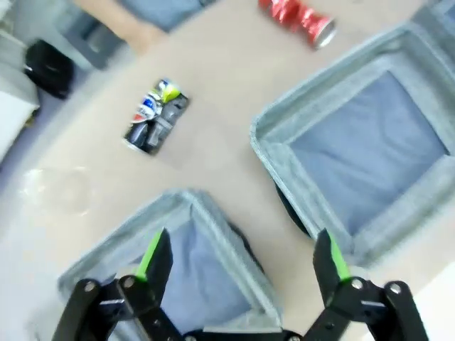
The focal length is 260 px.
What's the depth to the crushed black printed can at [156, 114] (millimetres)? 349 millimetres.
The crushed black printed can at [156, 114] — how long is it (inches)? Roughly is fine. 4 inches.
